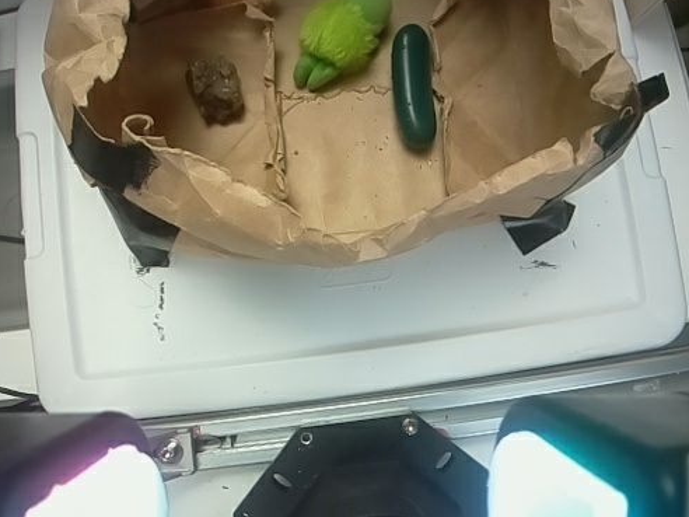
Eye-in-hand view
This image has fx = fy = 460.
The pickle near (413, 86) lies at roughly 11.2 inches from the camera.
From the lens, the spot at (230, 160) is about 11.3 inches away.
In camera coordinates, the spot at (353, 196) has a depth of 11.6 inches.
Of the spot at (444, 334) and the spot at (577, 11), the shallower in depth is the spot at (577, 11).
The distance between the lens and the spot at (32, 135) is 11.2 inches.
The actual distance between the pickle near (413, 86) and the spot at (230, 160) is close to 4.8 inches.
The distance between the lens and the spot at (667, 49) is 12.2 inches.
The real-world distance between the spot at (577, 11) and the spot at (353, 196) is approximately 5.9 inches.
